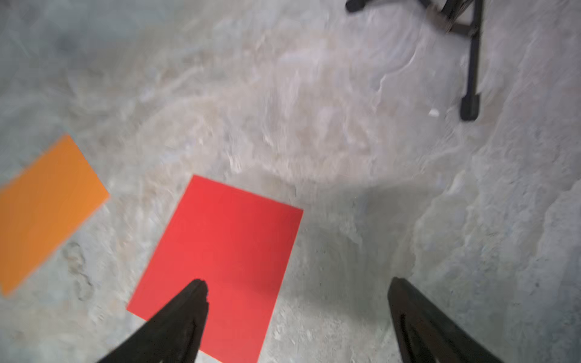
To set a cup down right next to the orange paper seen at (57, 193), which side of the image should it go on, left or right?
left
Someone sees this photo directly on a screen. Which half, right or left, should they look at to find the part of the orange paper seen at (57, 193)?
left
